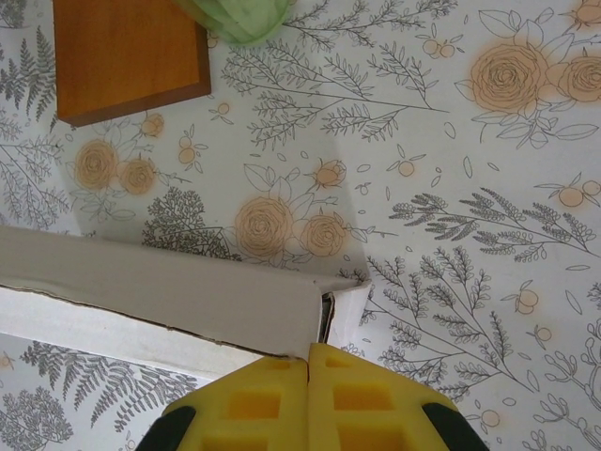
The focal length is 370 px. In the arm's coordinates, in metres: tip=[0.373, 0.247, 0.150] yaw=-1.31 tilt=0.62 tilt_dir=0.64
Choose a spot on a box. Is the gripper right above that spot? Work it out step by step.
Box: pixel (197, 315)
Going straight down, the gripper lands at: (361, 311)
Offset right in the image: about -0.026 m
Offset up in the image: about 0.013 m
Image right, in the arm's axes = (cos(yaw), sin(yaw)) = (cos(-1.31), sin(-1.31)) = (0.258, -0.966)
Image up, in the arm's axes = (-sin(yaw), cos(yaw)) = (0.966, 0.258)
Move = offset right * image right + offset up * image up = -0.026 * (0.258, -0.966) + 0.013 * (0.966, 0.258) = (0.006, 0.028) m
New position = tip + move = (0.373, 0.247) + (0.006, 0.028) = (0.379, 0.275) m
Length of the move = sqrt(0.006^2 + 0.028^2) = 0.029 m
Lined up (within 0.02 m)? 0.029 >= 0.02, so no
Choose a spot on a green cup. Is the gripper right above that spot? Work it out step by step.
Green cup: pixel (245, 23)
Going straight down, the gripper lands at: (361, 311)
Offset right in the image: about -0.060 m
Offset up in the image: about 0.178 m
Image right, in the arm's axes = (cos(yaw), sin(yaw)) = (cos(-1.31), sin(-1.31)) = (0.258, -0.966)
Image up, in the arm's axes = (-sin(yaw), cos(yaw)) = (0.966, 0.258)
Move = offset right * image right + offset up * image up = -0.060 * (0.258, -0.966) + 0.178 * (0.966, 0.258) = (0.156, 0.104) m
New position = tip + move = (0.373, 0.247) + (0.156, 0.104) = (0.529, 0.351) m
Length of the move = sqrt(0.156^2 + 0.104^2) = 0.187 m
Lined up (within 0.02 m)? 0.187 >= 0.02, so no
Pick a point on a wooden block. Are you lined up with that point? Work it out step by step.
Wooden block: pixel (132, 55)
Going straight down, the gripper lands at: (361, 311)
Offset right in the image: about -0.152 m
Offset up in the image: about 0.179 m
Image right, in the arm's axes = (cos(yaw), sin(yaw)) = (cos(-1.31), sin(-1.31)) = (0.258, -0.966)
Image up, in the arm's axes = (-sin(yaw), cos(yaw)) = (0.966, 0.258)
Move = offset right * image right + offset up * image up = -0.152 * (0.258, -0.966) + 0.179 * (0.966, 0.258) = (0.134, 0.193) m
New position = tip + move = (0.373, 0.247) + (0.134, 0.193) = (0.507, 0.440) m
Length of the move = sqrt(0.134^2 + 0.193^2) = 0.235 m
Lined up (within 0.02 m)? 0.235 >= 0.02, so no
